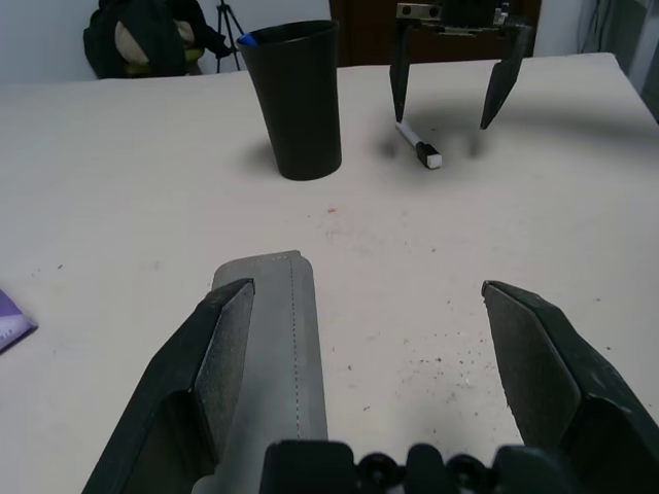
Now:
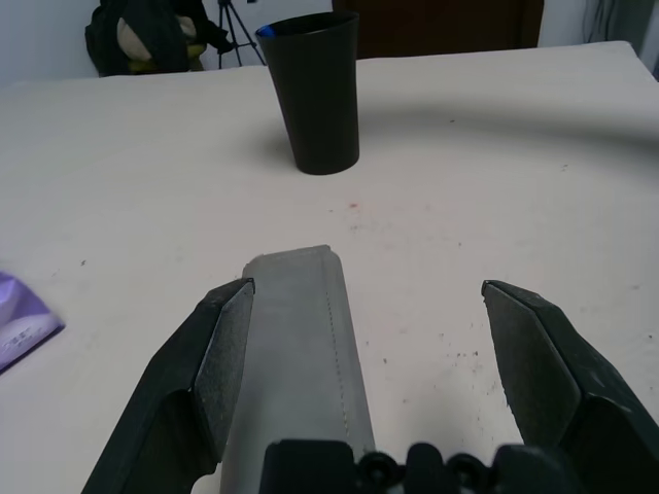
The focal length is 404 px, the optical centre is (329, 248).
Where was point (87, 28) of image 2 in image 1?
[85, 31]
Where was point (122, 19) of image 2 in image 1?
[120, 22]
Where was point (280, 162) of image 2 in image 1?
[263, 168]
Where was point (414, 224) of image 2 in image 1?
[389, 231]
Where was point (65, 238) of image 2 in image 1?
[45, 239]
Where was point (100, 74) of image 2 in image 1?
[97, 77]
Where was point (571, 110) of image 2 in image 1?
[552, 121]
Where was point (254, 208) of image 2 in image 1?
[234, 213]
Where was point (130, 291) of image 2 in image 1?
[105, 294]
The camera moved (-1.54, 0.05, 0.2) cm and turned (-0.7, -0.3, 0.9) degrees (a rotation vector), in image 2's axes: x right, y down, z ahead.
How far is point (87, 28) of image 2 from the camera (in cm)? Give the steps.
Match in image 1: (85, 31)
Lens distortion: small
Without the rotation = (85, 31) rotated by (0.7, 0.3, -0.9) degrees = (83, 29)
Parallax in x = 83 - 87 = -4 px, too small to triangulate
Estimated depth ~ 154.3 cm
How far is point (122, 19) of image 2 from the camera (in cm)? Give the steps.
Match in image 1: (120, 22)
Lens distortion: small
Without the rotation = (120, 22) rotated by (0.7, 0.3, -0.9) degrees = (118, 19)
Parallax in x = 118 - 122 = -4 px, too small to triangulate
Estimated depth ~ 147.1 cm
